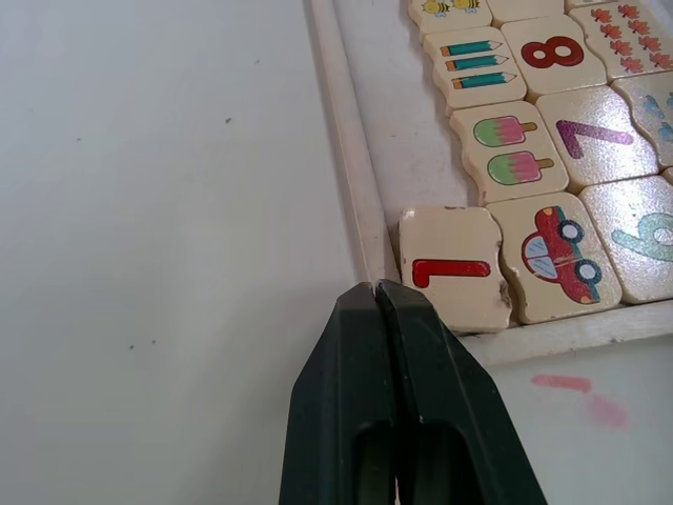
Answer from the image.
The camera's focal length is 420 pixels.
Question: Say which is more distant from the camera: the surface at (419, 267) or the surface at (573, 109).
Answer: The surface at (573, 109)

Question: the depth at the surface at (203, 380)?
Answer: 105 mm

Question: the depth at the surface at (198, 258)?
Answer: 119 mm

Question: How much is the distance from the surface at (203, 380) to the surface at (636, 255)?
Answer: 119 mm

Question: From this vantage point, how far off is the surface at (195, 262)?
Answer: 118 mm

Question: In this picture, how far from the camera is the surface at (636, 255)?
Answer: 109 mm

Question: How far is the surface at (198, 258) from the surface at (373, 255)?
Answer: 50 mm

